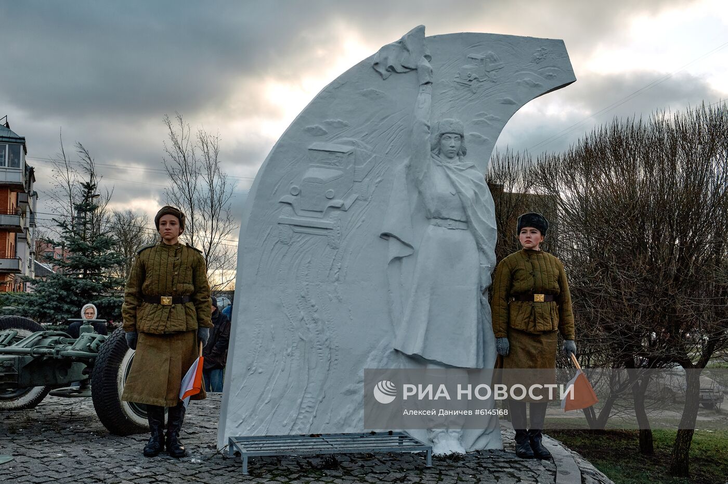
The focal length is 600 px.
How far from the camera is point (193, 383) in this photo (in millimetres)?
4371

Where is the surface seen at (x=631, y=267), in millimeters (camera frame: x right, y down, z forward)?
(4284, 412, 9539)

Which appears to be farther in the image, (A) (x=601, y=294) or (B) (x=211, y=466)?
(A) (x=601, y=294)

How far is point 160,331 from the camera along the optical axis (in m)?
4.38

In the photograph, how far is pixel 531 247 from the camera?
16.1ft

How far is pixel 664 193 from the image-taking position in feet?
31.4

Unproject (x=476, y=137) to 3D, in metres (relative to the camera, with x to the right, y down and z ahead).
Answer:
(1.01, -0.94, 5.35)

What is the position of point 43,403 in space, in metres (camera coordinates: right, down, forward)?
(-3.72, 1.87, 6.91)

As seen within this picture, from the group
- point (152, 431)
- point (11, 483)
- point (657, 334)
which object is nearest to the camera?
point (11, 483)

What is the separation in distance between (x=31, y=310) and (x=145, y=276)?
688cm

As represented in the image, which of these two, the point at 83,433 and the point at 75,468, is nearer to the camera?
the point at 75,468

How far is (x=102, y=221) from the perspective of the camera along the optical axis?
17203mm

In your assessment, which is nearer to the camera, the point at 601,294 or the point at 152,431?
the point at 152,431

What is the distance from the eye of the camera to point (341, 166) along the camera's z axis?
493 centimetres

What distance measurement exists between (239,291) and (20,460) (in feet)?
6.57

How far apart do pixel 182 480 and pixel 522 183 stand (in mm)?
12312

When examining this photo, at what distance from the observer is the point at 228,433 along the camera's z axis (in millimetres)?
4527

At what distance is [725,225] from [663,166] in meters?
1.37

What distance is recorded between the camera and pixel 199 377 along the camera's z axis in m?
4.45

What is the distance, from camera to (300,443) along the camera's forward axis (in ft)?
14.5

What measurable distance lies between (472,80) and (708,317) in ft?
20.3

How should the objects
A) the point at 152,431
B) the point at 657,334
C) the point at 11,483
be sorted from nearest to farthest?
the point at 11,483, the point at 152,431, the point at 657,334

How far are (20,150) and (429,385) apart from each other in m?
30.2
